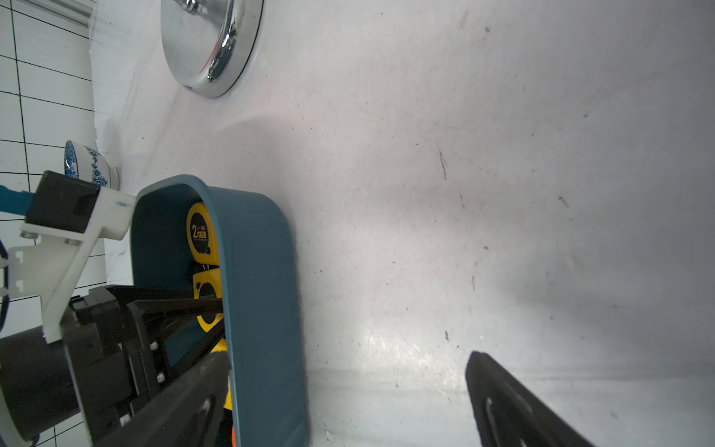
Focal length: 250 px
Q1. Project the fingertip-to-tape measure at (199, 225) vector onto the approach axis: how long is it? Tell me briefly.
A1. 0.143 meters ahead.

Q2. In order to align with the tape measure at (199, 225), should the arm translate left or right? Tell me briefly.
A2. left

